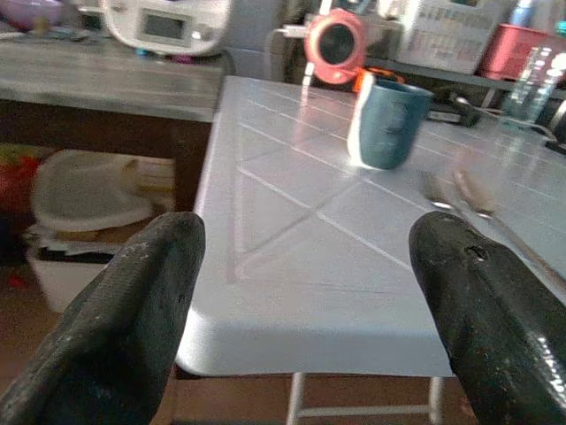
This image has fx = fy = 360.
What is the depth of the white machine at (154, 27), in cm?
84.0
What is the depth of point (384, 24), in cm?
84.3
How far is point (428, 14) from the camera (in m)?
0.82
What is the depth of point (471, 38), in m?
0.86
